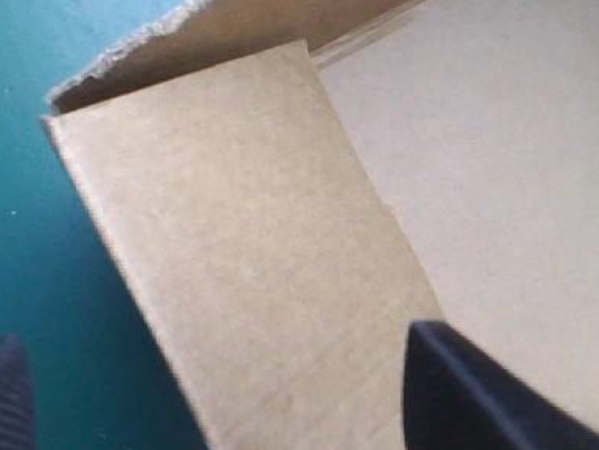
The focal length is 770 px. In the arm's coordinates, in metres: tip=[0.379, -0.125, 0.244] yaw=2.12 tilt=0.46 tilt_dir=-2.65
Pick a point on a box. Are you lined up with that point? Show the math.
Box: at (483, 157)
Spot straight below the gripper: (204, 311)
Offset right in the image ≈ 0.104 m
Offset up in the image ≈ 0.055 m
Image right, in the arm's axes = (cos(yaw), sin(yaw)) = (cos(2.12), sin(2.12)) = (-0.522, 0.853)
Image up, in the arm's axes = (-sin(yaw), cos(yaw)) = (-0.853, -0.522)
Move = offset right × image right + offset up × image up = 0.104 × (-0.522, 0.853) + 0.055 × (-0.853, -0.522) = (-0.101, 0.060) m
New position = tip + move = (0.379, -0.125) + (-0.101, 0.060) = (0.278, -0.065) m
Distance to move = √((-0.101)² + 0.060²) = 0.117 m
Lined up (within 0.02 m)? 0.117 ≥ 0.02, so no
